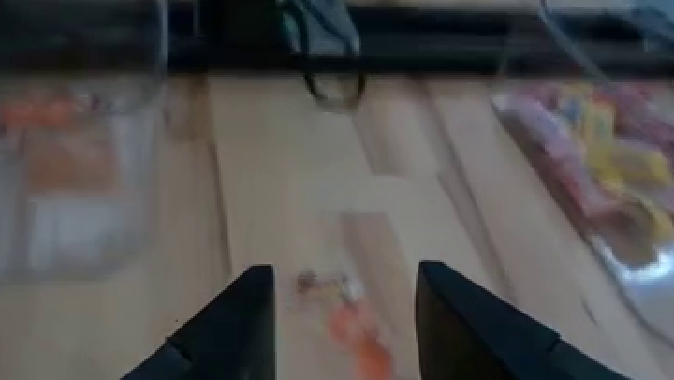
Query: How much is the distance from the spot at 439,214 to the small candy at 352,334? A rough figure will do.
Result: 10 cm
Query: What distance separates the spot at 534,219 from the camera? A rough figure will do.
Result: 37 cm
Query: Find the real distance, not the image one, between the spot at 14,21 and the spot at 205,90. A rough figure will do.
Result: 13 cm
